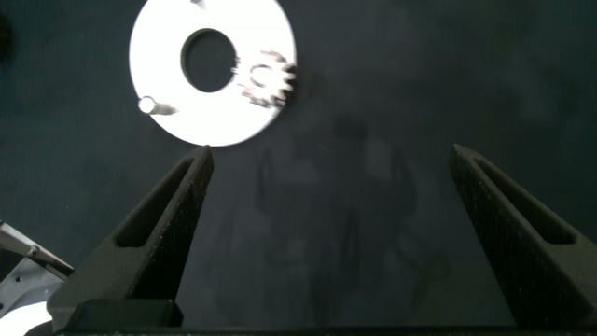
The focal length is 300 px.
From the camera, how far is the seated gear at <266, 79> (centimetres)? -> Approximately 21.0 cm
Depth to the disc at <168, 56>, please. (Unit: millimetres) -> Approximately 243 mm
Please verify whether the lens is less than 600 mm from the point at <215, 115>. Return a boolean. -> True
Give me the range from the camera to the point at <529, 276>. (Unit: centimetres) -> Approximately 7.9 cm
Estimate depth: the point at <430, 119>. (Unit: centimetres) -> Approximately 23.8 cm
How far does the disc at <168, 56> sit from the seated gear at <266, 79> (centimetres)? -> Approximately 9.4 cm
